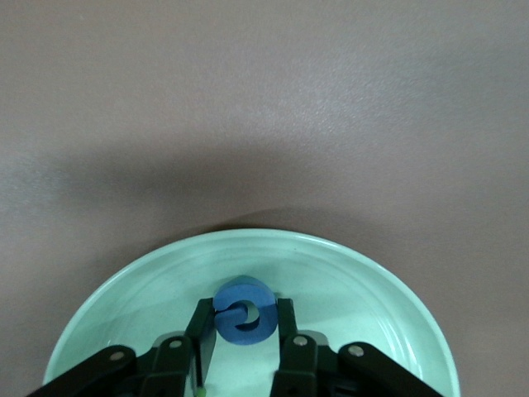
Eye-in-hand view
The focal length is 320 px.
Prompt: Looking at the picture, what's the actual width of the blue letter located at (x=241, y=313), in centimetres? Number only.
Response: 2.8

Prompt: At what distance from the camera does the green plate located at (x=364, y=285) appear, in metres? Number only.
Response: 0.160

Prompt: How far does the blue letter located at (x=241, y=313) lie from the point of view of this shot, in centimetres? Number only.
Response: 14.7

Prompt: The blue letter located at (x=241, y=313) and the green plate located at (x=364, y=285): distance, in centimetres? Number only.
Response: 6.2

